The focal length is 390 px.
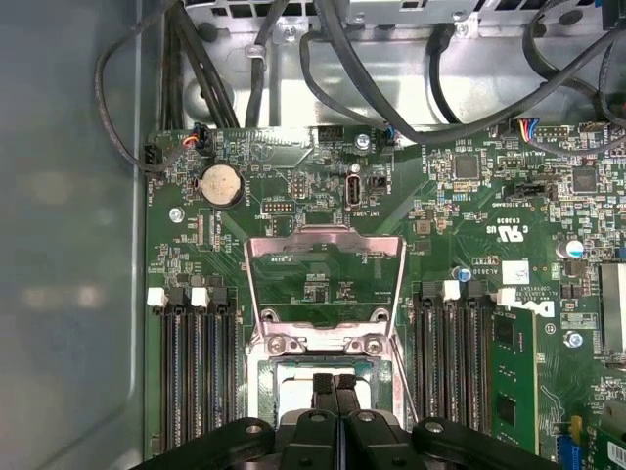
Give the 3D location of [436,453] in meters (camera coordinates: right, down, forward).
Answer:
(0.033, 0.056, 0.101)

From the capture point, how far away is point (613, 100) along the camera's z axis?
0.649 ft

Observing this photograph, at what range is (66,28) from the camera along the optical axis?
0.460 feet

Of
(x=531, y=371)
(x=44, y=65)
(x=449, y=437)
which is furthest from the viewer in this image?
(x=531, y=371)

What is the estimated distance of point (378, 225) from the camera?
194 millimetres

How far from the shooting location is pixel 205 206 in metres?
0.197

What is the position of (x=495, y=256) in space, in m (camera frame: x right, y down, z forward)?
(0.091, 0.008, 0.190)

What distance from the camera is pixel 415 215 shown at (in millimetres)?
193

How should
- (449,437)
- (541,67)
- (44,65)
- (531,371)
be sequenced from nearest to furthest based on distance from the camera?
(449,437), (44,65), (531,371), (541,67)

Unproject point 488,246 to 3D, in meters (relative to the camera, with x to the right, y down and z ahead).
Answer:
(0.088, 0.003, 0.191)

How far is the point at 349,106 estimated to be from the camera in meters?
0.211

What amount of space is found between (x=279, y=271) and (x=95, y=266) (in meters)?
0.081

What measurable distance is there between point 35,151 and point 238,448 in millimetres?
111

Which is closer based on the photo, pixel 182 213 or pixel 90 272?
pixel 90 272

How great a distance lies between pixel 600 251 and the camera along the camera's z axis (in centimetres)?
18.9

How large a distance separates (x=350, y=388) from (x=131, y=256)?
120mm

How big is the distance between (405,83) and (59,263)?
0.184 metres

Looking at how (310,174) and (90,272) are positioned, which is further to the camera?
(310,174)

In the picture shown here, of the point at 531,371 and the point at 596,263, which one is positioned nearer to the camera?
the point at 531,371

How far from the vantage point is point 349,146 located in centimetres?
19.6

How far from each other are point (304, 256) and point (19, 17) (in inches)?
5.42

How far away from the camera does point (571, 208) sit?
190 mm

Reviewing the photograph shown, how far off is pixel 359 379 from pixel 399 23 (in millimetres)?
147
